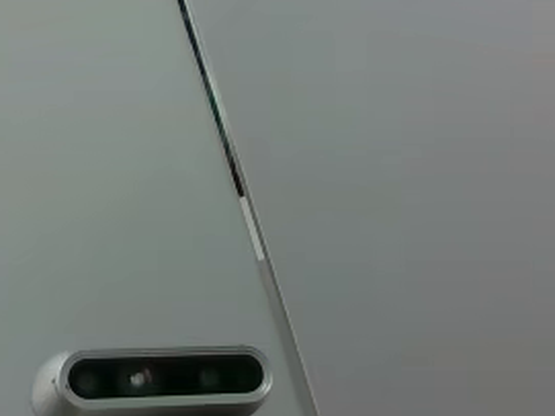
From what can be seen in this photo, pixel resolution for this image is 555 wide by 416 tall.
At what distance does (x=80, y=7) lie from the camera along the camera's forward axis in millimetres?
728

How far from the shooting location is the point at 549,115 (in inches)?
28.11

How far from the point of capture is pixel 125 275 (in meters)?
0.721

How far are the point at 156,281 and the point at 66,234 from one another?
0.060m

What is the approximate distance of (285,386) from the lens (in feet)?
2.363

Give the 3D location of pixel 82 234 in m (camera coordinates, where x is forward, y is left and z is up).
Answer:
(0.721, 0.114, -0.016)

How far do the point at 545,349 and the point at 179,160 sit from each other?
233mm

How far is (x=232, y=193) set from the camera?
0.727m

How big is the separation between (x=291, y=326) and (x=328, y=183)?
8.6 cm

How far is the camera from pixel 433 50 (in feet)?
2.356

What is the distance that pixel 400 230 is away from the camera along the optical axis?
0.724 m

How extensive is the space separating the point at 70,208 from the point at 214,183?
0.086m

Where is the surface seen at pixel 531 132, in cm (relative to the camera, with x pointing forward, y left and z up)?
(71.5, -14.1, 4.3)

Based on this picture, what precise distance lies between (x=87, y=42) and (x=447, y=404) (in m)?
0.297

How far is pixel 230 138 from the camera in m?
0.728

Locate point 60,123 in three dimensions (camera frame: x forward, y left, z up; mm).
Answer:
(725, 128, 50)

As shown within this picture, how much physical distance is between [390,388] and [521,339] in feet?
0.258

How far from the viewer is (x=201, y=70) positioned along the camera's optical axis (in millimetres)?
730
